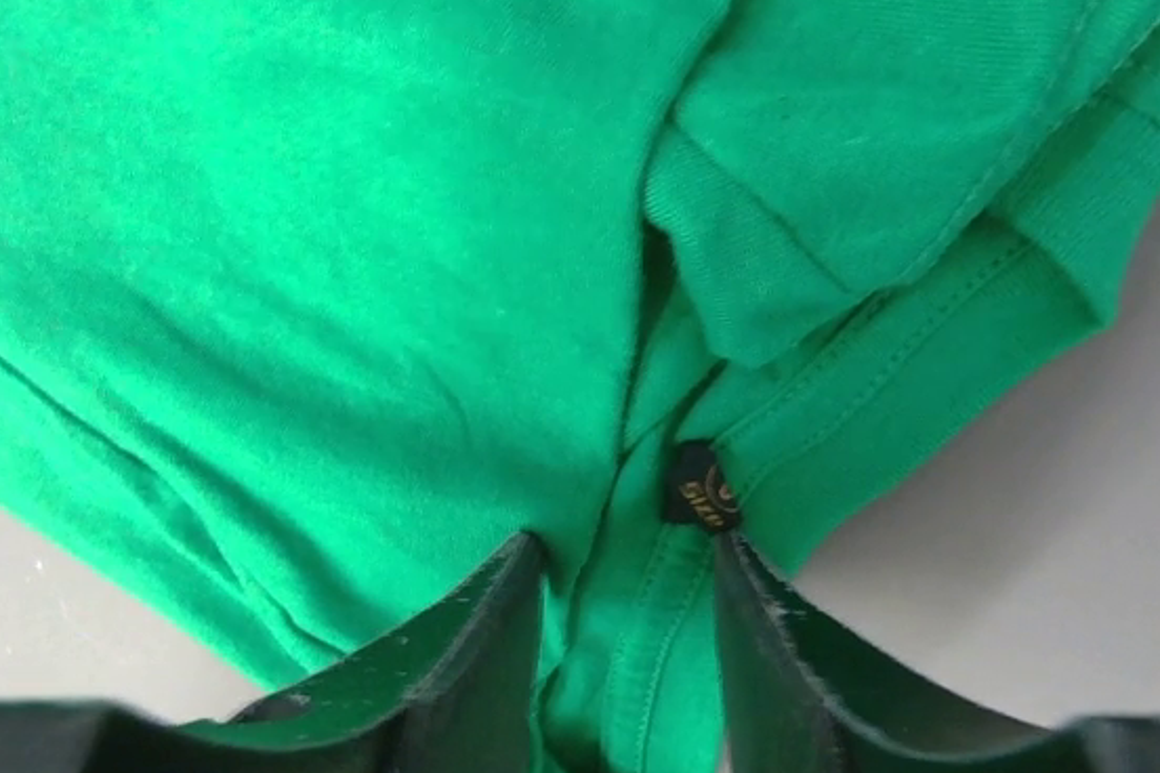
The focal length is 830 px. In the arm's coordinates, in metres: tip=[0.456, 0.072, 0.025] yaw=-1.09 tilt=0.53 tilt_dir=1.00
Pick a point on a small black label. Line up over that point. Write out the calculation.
Small black label: pixel (696, 484)
Spot straight below the gripper: (635, 533)
Error right in the image ≈ 0.013 m
Error up in the image ≈ 0.014 m
Image right, in the arm's axes = (cos(yaw), sin(yaw)) = (cos(-1.09), sin(-1.09)) = (0.462, -0.887)
Image up, in the arm's axes = (-sin(yaw), cos(yaw)) = (0.887, 0.462)
Move = error right × image right + error up × image up = 0.013 × (0.462, -0.887) + 0.014 × (0.887, 0.462) = (0.018, -0.005) m
New position = tip + move = (0.456, 0.072) + (0.018, -0.005) = (0.474, 0.067) m
Length of the move = √(0.018² + (-0.005)²) = 0.019 m
Lined up to begin with (within 0.02 m)? 0.019 < 0.02, so yes
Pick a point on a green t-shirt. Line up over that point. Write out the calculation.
Green t-shirt: pixel (291, 242)
Spot straight below the gripper: (635, 533)
Error right in the image ≈ -0.063 m
Error up in the image ≈ 0.051 m
Image right, in the arm's axes = (cos(yaw), sin(yaw)) = (cos(-1.09), sin(-1.09)) = (0.462, -0.887)
Image up, in the arm's axes = (-sin(yaw), cos(yaw)) = (0.887, 0.462)
Move = error right × image right + error up × image up = -0.063 × (0.462, -0.887) + 0.051 × (0.887, 0.462) = (0.016, 0.079) m
New position = tip + move = (0.456, 0.072) + (0.016, 0.079) = (0.472, 0.151) m
Length of the move = √(0.016² + 0.079²) = 0.081 m
Lined up to begin with (within 0.02 m)? 0.081 ≥ 0.02, so no
